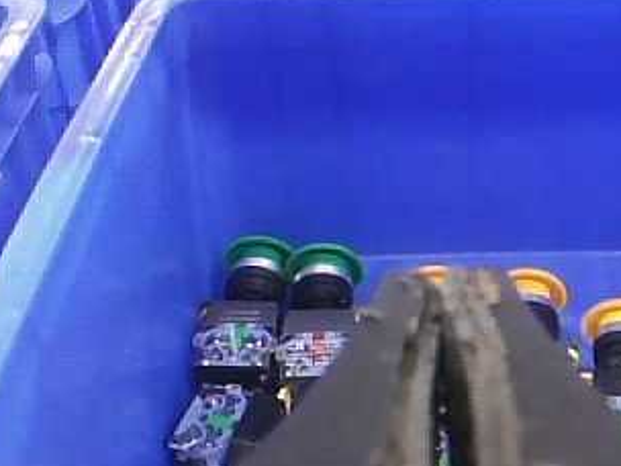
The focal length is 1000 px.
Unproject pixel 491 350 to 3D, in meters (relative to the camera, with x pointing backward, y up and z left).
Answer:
(-0.097, -0.011, -0.017)

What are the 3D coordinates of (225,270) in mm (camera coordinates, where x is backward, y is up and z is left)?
(-500, -18, 40)

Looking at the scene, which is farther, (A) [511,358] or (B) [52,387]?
(B) [52,387]

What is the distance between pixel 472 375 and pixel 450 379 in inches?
0.57

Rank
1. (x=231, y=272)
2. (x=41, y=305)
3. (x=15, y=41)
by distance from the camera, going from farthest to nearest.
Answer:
(x=231, y=272) → (x=15, y=41) → (x=41, y=305)

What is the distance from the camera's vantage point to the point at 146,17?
42.8 cm

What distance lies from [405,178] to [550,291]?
0.291ft

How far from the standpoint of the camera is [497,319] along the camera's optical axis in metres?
0.105

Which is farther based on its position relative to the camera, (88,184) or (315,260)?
(315,260)

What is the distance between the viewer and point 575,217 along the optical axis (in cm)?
50.0

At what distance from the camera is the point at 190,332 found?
0.466 meters

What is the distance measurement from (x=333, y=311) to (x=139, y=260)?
0.337ft

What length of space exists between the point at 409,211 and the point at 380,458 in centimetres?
43.2

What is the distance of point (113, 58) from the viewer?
402mm

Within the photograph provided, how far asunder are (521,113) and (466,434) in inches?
15.18

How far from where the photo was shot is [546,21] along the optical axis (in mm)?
431

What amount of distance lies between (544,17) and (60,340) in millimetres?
242

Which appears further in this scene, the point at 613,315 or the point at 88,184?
the point at 613,315

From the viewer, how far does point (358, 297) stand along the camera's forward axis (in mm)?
507

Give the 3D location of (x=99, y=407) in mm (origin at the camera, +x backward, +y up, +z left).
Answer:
(-354, -56, 68)

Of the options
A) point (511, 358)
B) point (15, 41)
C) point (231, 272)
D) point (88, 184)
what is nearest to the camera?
point (511, 358)

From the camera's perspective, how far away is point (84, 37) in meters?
0.509

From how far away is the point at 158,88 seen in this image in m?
0.421
